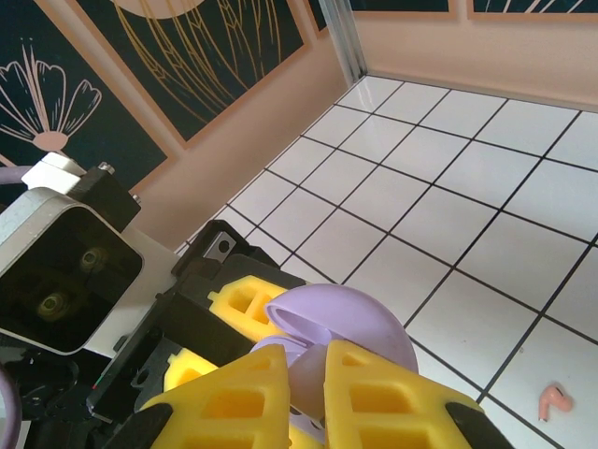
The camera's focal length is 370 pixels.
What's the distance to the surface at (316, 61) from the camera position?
76.7 cm
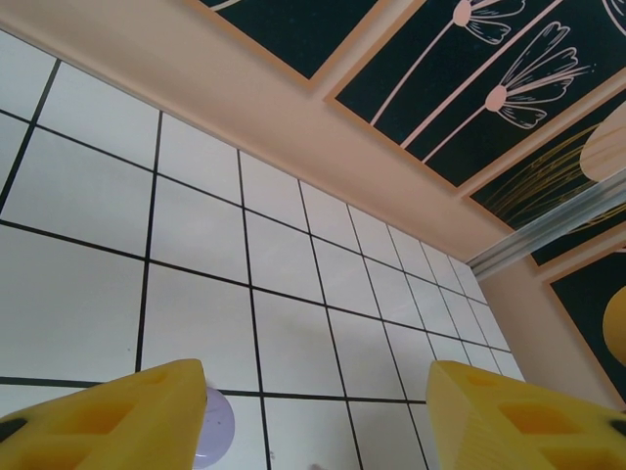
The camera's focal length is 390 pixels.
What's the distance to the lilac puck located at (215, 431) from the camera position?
25.0 cm
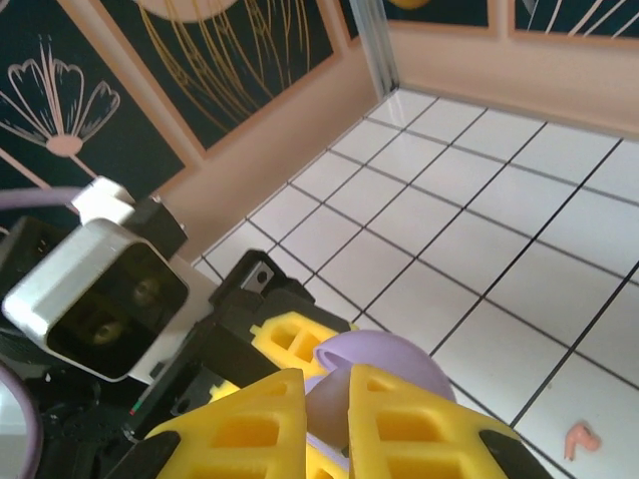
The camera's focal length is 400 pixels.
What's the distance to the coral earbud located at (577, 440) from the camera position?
33.5 cm
